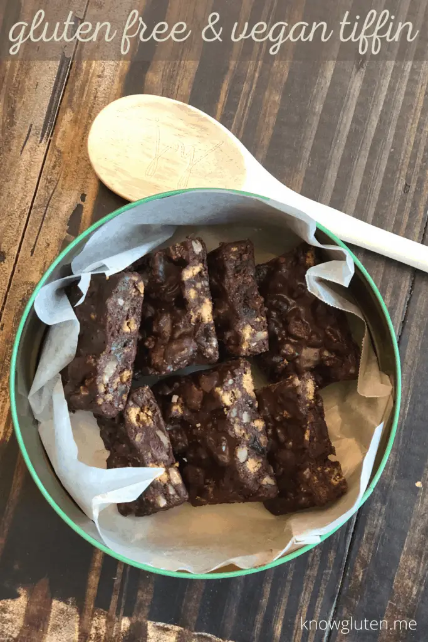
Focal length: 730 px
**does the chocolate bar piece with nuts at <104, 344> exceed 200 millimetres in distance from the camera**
yes

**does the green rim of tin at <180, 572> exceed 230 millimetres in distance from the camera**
yes

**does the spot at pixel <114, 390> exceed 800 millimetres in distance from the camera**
no

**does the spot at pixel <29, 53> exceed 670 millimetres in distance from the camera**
no

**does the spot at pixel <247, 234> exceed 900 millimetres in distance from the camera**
no

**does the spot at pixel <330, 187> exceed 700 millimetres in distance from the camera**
no

